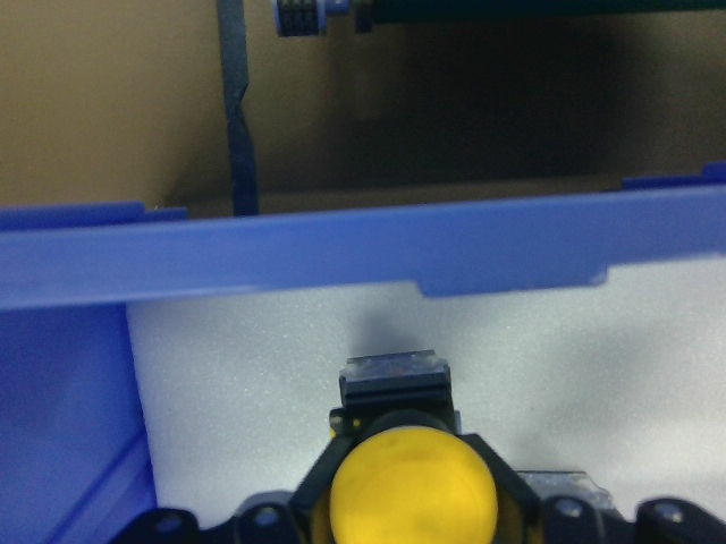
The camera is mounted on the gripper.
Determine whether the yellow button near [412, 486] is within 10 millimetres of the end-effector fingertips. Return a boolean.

False

